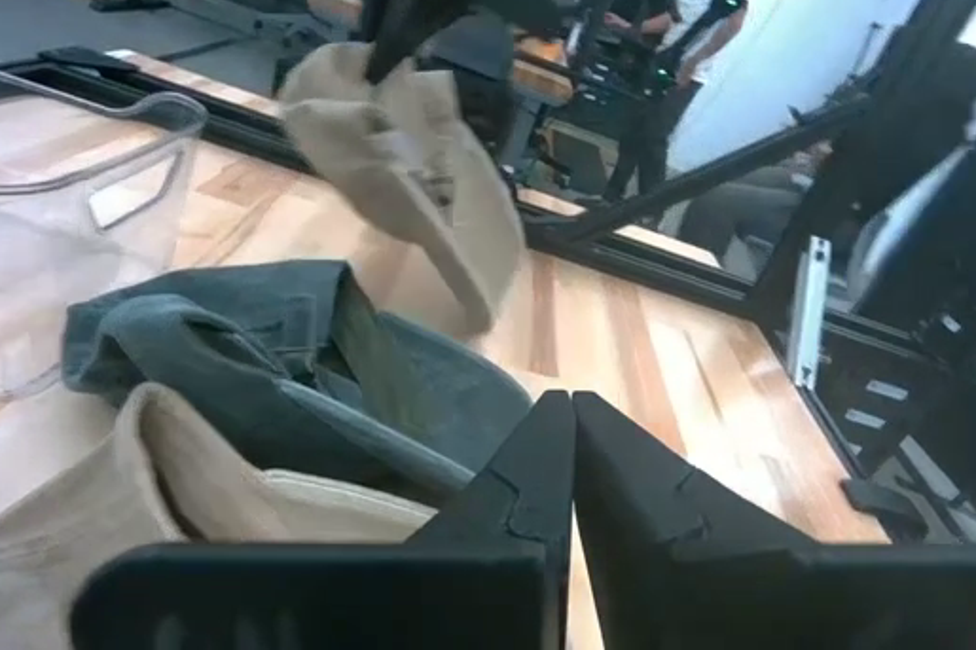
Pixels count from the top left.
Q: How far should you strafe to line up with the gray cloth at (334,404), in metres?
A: Looks like 0.076m to the left.
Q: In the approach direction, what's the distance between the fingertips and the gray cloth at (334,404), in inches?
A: 3.9in in the pointing direction.
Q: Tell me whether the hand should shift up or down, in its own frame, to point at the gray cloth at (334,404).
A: It's down in the gripper's frame.
